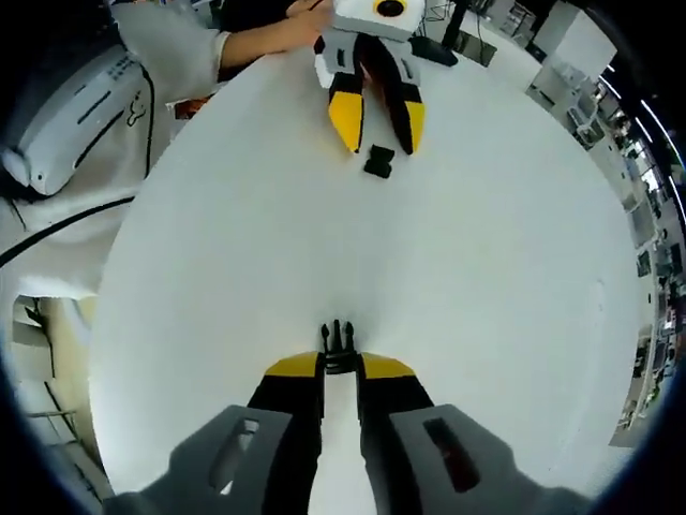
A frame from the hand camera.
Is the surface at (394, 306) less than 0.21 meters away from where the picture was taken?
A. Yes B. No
A
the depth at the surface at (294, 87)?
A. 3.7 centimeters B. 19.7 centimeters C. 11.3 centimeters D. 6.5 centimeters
B
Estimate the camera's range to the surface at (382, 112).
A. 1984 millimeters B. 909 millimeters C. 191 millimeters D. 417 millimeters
C
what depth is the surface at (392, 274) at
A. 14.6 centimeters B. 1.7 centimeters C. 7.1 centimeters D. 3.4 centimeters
A
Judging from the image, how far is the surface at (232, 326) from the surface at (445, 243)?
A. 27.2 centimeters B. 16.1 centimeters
B
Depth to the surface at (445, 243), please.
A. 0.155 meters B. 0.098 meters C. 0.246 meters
A
